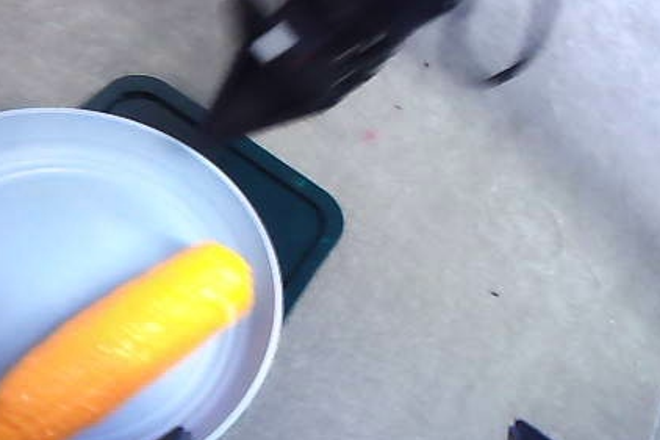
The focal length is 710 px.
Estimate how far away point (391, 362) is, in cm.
41.0
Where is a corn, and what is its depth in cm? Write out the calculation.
Pixel: (114, 351)
Endpoints: (83, 310), (140, 390)
Size in pixels = sqrt((140 - 83)^2 + (390 - 310)^2) = 98 px
Real size ≈ 4.6 cm
Depth = focal length * real size / size in pixels = 710 * 4.6 / 98 = 33.3 cm
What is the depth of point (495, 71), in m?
0.555
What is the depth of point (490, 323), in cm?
44.5
